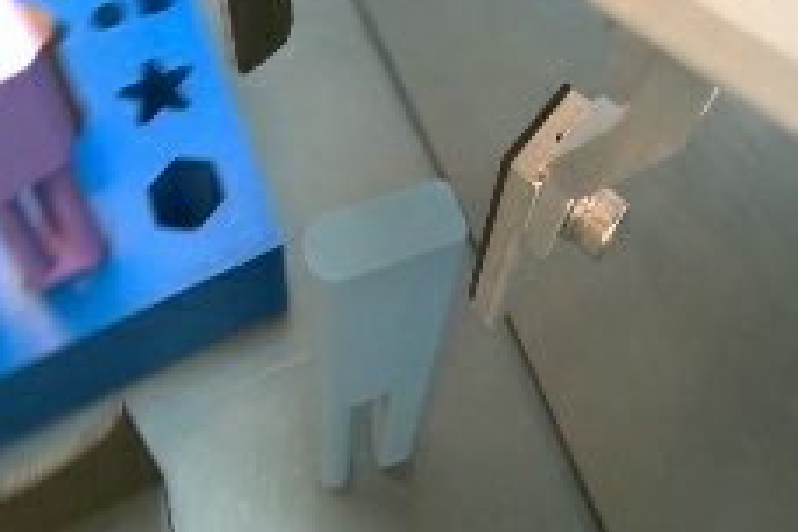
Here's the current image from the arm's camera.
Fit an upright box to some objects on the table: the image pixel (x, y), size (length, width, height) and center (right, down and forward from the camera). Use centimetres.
light blue plastic peg: [386, 271]; [5.0, 2.2, 15.1]; [-1.2, 3.5, 23.5] cm

